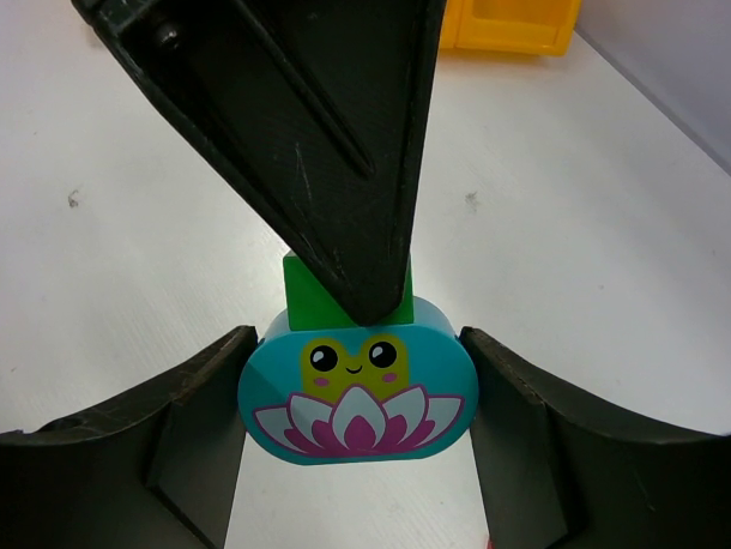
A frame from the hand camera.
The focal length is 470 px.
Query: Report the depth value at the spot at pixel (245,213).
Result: 16 inches
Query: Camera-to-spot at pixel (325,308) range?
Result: 5 inches
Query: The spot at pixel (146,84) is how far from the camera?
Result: 3 inches
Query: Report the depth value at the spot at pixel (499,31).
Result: 19 inches
